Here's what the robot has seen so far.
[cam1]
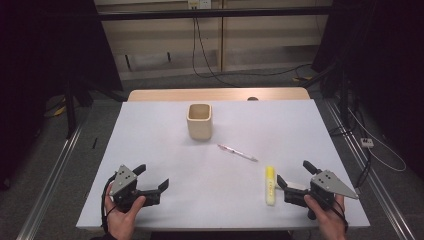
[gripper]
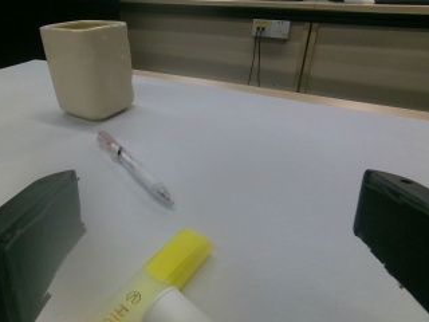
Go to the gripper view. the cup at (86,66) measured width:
9.5 cm
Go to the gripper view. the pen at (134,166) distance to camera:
26.5 cm
